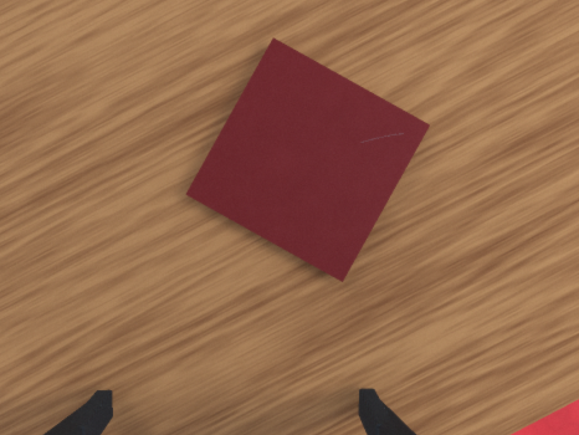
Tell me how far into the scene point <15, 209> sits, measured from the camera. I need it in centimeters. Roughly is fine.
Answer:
15 centimeters.
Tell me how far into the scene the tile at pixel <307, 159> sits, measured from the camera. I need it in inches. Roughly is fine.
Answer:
6 inches or so.
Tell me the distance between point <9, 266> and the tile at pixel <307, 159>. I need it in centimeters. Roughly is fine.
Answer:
Estimated: 12 centimeters.
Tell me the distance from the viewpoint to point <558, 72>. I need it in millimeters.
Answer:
Around 160 millimeters.
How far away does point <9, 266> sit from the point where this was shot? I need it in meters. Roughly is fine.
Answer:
Depth: 0.15 meters.
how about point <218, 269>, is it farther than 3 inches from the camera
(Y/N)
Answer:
Y.
